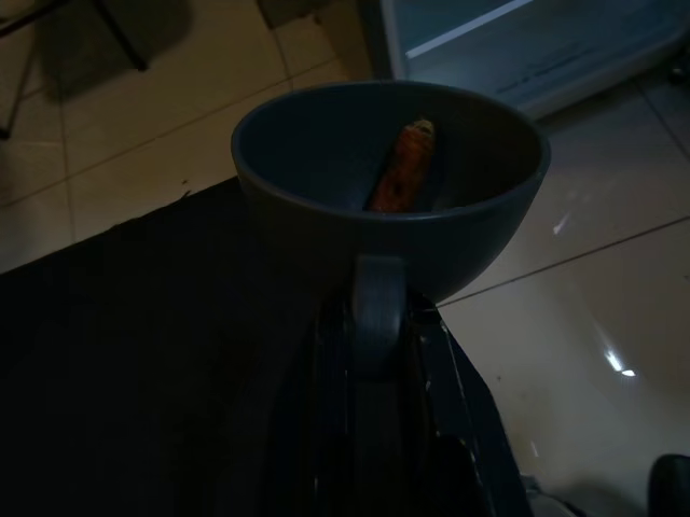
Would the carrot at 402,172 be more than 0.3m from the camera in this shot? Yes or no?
No
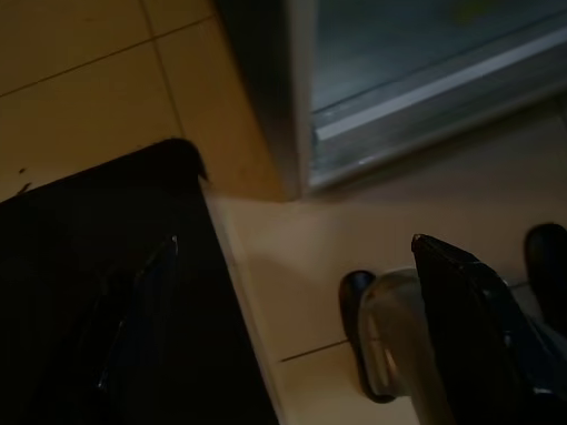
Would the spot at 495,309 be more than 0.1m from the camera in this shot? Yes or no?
No
